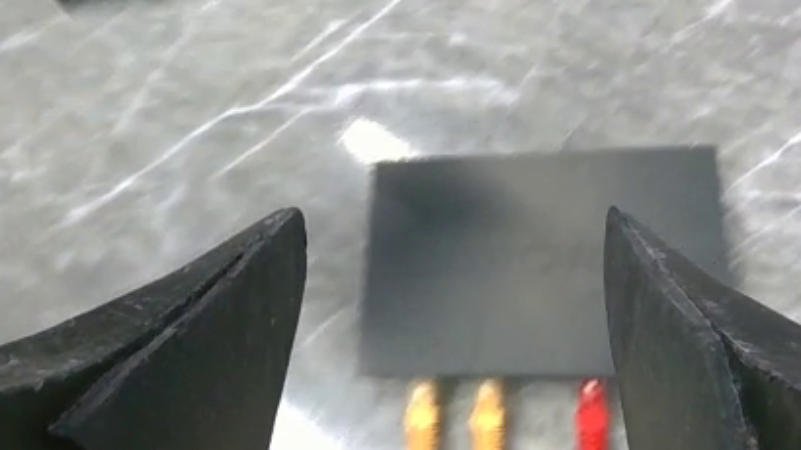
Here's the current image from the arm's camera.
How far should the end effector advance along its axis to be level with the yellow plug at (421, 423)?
1.3 in
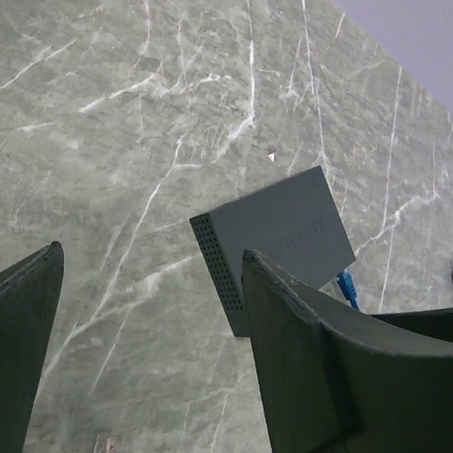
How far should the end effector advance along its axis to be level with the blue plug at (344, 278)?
4.5 in
